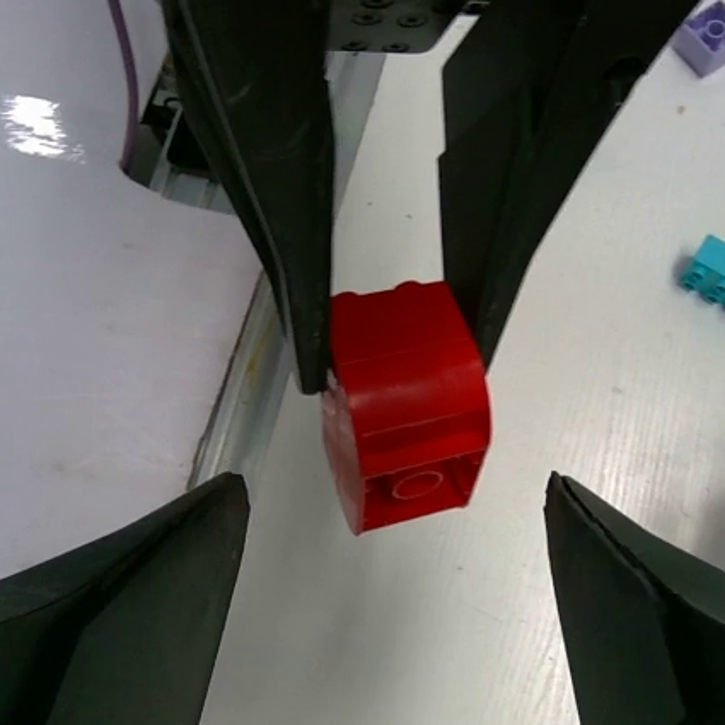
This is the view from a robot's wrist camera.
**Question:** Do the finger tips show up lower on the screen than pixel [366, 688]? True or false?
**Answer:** False

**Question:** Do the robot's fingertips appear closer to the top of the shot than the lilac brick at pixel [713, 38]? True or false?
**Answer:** False

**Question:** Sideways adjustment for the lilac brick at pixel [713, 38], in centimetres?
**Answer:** 19.2 right

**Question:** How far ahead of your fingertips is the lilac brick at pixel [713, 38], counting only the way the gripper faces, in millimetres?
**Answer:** 381

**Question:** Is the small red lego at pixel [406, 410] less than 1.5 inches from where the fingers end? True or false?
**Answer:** True

